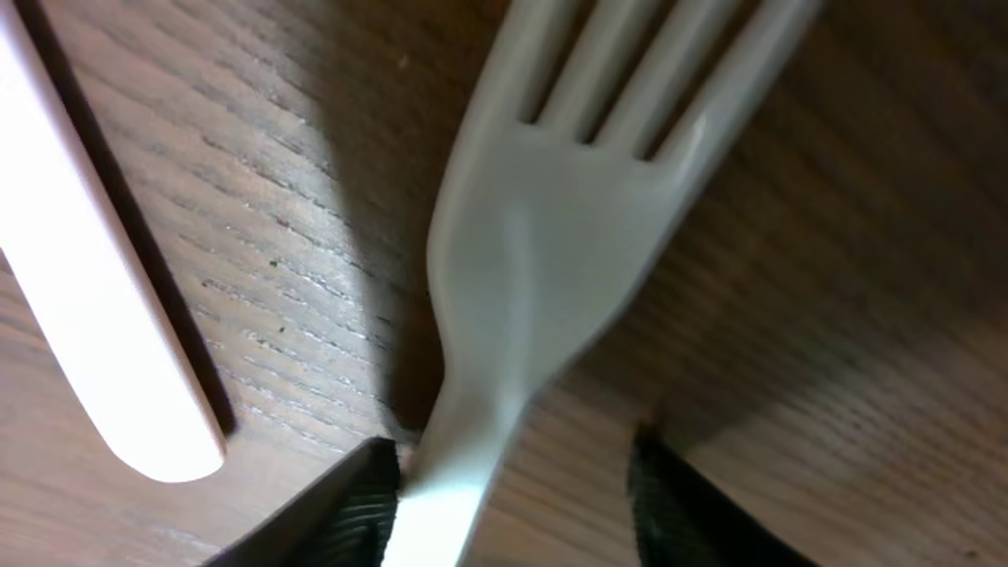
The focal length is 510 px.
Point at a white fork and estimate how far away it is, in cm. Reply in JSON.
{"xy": [550, 237], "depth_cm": 5.6}
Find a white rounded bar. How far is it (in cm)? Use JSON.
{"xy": [95, 284], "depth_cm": 7.5}
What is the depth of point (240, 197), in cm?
6.6
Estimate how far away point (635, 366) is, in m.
0.079
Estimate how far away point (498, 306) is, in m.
0.062
